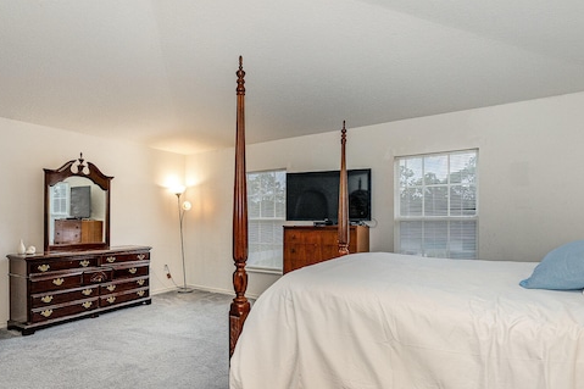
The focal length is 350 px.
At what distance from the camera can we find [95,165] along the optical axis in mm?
4709

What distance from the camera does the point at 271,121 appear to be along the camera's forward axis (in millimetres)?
4356

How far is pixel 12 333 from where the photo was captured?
347 centimetres

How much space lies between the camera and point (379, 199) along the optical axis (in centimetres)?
438

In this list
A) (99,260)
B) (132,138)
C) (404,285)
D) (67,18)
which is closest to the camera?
(404,285)

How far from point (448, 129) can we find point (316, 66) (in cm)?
180

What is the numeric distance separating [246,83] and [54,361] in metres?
2.96

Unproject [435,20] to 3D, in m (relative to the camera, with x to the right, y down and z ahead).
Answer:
(0.97, -1.18, 2.55)

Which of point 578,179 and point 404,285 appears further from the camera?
point 578,179

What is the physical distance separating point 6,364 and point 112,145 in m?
3.10

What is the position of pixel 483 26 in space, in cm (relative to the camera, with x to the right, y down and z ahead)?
(130, -114, 258)

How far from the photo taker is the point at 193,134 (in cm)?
486

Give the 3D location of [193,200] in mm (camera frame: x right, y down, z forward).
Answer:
(-1697, 120, 5923)

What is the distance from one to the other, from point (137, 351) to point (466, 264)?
9.25ft

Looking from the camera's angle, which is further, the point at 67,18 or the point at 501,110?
the point at 501,110

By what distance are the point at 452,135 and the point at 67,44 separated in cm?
375

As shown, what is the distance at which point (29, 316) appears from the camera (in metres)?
3.46

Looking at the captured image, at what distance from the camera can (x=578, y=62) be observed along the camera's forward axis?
2950mm

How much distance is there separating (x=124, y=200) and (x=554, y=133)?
17.2 feet

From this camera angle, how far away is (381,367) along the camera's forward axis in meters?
1.49

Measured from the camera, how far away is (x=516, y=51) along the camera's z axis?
2846 millimetres

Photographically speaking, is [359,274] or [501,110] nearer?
[359,274]

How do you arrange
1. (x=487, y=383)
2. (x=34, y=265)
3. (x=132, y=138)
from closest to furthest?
1. (x=487, y=383)
2. (x=34, y=265)
3. (x=132, y=138)
